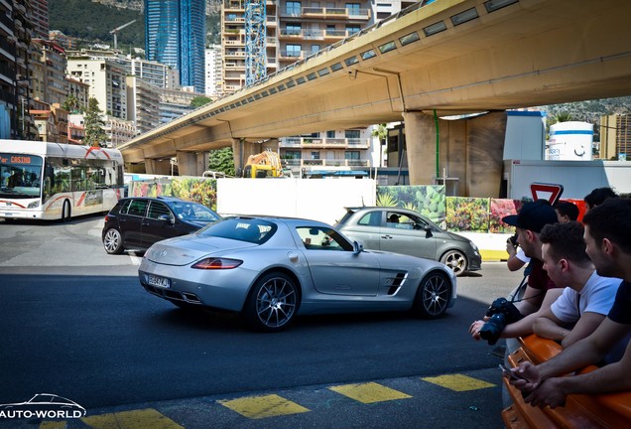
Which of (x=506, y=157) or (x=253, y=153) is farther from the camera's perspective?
(x=253, y=153)

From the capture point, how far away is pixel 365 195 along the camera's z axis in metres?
24.1

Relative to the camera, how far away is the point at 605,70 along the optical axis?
18.1 metres

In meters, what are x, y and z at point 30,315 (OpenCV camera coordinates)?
(-3.63, 1.28, 8.30)

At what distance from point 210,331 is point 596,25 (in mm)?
14940

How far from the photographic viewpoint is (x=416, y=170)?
96.3 feet

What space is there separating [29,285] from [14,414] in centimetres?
668

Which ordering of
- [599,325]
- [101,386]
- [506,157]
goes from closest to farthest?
[599,325] → [101,386] → [506,157]

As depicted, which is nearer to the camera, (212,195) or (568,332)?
(568,332)

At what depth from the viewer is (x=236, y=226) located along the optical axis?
8555mm

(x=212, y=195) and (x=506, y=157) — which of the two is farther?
(x=506, y=157)

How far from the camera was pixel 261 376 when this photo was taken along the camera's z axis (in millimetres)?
6012

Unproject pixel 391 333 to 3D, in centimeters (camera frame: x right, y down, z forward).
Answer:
(97, 152, 834)

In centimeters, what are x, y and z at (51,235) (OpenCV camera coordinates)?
(-870, 70, 2144)

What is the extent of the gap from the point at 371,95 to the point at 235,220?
2347 cm

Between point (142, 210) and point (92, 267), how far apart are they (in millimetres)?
2682

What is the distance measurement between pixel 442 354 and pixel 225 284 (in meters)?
2.58

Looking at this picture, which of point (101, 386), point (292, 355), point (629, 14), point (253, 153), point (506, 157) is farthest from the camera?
point (253, 153)

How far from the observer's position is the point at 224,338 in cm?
752

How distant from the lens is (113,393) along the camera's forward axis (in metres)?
5.31

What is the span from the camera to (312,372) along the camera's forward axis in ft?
20.4

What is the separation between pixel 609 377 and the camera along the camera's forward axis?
96.9 inches

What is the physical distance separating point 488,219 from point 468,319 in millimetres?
13565
